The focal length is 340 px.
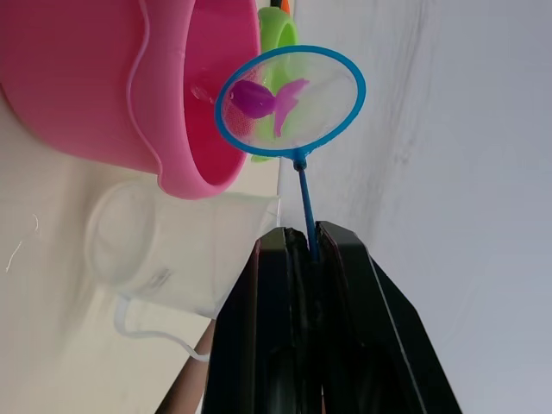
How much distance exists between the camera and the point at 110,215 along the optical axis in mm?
243

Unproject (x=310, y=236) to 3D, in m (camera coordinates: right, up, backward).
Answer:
(0.009, -0.008, -0.088)

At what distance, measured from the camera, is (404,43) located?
0.654 meters

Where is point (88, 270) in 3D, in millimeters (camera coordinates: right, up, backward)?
(-133, -47, -238)

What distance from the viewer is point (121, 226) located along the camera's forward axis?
250 mm

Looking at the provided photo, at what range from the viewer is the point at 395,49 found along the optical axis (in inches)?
26.04

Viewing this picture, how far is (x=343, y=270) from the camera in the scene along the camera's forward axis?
67mm

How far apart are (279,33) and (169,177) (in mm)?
175

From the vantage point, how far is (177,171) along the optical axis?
14.4cm

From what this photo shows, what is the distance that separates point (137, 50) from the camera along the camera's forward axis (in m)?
0.115

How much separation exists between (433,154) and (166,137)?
692 millimetres

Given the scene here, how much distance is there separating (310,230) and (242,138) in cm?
7.2

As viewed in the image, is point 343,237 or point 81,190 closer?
point 343,237

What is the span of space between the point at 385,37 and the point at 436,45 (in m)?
0.096

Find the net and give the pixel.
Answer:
(291,102)

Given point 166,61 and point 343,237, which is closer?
point 343,237

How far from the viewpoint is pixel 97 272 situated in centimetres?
24.6

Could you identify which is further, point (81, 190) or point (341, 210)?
point (341, 210)
